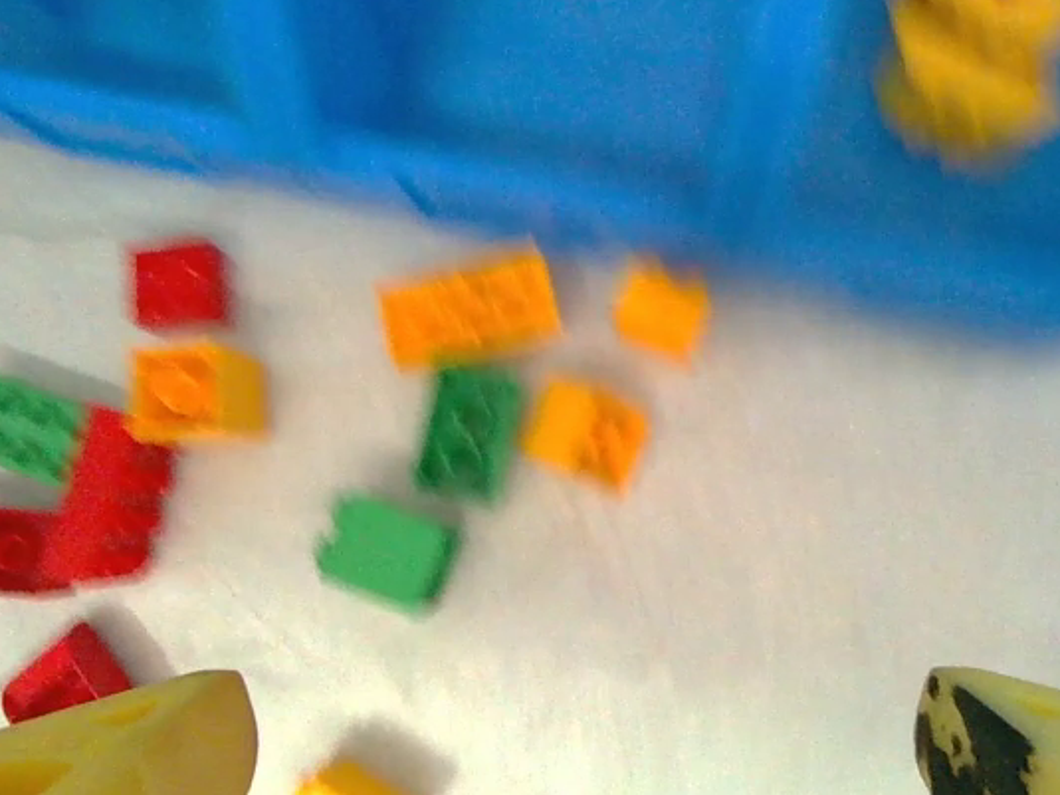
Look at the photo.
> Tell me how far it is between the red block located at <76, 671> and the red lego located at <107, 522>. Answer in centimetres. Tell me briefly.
~5.5 centimetres
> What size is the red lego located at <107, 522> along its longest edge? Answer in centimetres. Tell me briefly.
Probably 5.2 centimetres.
